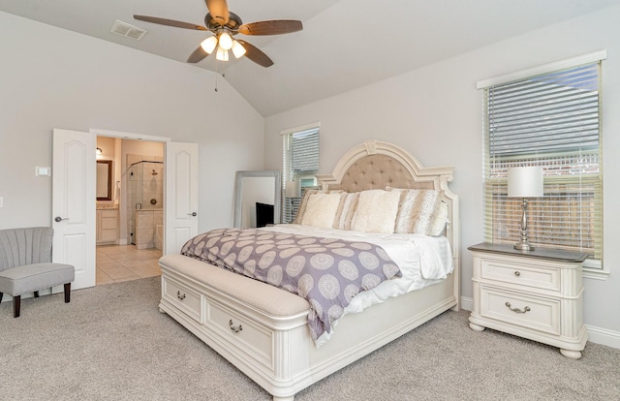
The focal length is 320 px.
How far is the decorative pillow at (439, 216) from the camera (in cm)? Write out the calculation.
Edge pixels: (446, 202), (434, 236)
True size ≈ 35.8 cm
Apparent size = √((446 − 434)² + (236 − 202)²) = 36 px
Depth = focal length × true size ÷ apparent size = 320 × 35.8 ÷ 36 = 318.2 cm
